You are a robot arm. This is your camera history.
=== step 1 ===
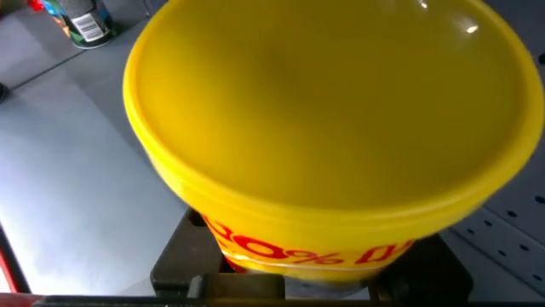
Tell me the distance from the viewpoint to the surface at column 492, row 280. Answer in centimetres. 21.7 centimeters
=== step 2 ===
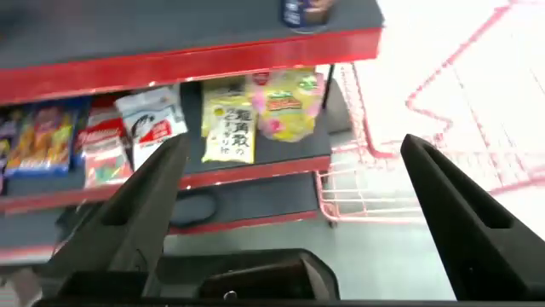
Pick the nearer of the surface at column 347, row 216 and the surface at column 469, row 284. the surface at column 469, row 284
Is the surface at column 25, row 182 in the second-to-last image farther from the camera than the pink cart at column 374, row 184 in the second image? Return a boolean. false
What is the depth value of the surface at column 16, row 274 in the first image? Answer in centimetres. 24.4 centimeters
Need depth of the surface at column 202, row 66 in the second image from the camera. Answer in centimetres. 33.3 centimeters
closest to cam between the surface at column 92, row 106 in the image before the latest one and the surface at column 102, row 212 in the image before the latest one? the surface at column 102, row 212 in the image before the latest one
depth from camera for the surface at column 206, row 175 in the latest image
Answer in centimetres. 73.4 centimeters
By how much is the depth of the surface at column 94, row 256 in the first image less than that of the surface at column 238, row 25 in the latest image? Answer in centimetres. 8.6 centimeters
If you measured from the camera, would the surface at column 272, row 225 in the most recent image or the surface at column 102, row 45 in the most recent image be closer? the surface at column 102, row 45 in the most recent image
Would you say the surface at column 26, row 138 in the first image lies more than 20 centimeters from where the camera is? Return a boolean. true
